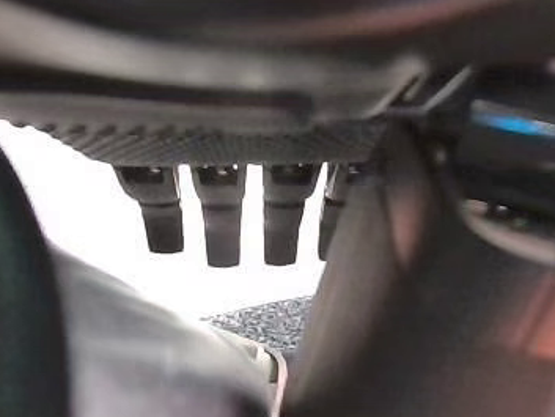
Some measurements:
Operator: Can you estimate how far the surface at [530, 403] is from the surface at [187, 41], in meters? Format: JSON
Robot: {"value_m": 0.06}
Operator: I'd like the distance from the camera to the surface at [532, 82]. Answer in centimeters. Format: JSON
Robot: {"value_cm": 6}
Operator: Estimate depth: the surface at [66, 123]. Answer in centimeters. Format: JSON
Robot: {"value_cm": 7}
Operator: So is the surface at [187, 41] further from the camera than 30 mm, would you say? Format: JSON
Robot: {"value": true}
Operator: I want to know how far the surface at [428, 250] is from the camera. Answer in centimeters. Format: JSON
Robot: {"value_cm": 6}
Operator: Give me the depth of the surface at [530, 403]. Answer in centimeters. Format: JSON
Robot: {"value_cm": 6}
